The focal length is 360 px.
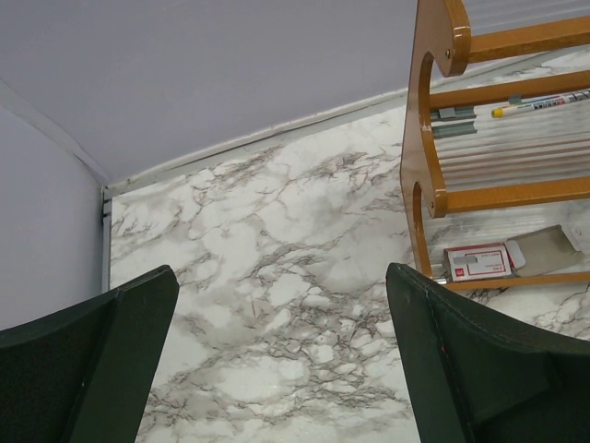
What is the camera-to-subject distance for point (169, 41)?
47.1cm

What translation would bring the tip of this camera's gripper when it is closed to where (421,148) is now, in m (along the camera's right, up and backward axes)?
(0.129, 0.096, -0.208)

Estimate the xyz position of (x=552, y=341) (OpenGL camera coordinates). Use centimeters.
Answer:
(4.9, -2.2, -6.9)

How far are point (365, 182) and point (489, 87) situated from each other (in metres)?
0.21

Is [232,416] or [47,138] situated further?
[47,138]

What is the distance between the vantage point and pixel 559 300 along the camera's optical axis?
421mm

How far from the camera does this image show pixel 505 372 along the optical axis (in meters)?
0.07

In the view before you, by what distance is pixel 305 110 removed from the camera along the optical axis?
0.62 metres

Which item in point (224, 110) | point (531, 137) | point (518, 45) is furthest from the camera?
point (224, 110)

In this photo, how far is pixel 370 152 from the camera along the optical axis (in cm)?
56.7

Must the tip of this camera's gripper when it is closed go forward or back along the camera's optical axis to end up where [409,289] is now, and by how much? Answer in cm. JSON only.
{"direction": "back", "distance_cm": 2.8}

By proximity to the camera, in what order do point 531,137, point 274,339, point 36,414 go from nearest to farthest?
1. point 36,414
2. point 531,137
3. point 274,339

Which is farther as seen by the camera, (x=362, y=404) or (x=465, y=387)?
(x=362, y=404)

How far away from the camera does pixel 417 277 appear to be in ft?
0.40

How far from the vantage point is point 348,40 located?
1.732 feet

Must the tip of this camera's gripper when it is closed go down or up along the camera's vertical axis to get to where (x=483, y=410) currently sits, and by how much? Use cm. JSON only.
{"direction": "down", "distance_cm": 2.0}

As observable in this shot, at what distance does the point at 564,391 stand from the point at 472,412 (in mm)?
30

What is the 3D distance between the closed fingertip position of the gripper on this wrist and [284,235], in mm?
380

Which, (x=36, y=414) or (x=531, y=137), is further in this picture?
(x=531, y=137)

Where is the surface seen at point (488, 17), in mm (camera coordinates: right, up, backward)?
(288, 316, -542)

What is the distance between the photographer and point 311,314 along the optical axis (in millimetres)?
470

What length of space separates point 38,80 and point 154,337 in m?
0.51

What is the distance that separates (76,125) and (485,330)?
62.7 cm

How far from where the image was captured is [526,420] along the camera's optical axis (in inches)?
2.49

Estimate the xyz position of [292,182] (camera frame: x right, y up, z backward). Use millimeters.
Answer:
(-9, 69, -569)

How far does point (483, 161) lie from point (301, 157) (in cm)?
29.5

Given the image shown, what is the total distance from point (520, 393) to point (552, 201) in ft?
1.06
